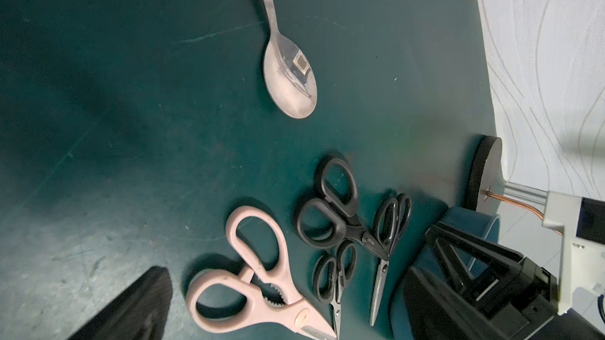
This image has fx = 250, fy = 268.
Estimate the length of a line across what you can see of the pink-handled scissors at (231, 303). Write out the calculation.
Physical size ≈ 7.3 cm
Edges: (195, 322), (290, 273)
Apparent size = √((290 - 195)² + (322 - 273)²) = 107 px
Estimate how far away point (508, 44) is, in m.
0.406
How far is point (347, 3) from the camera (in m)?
0.195
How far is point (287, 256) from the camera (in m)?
0.196
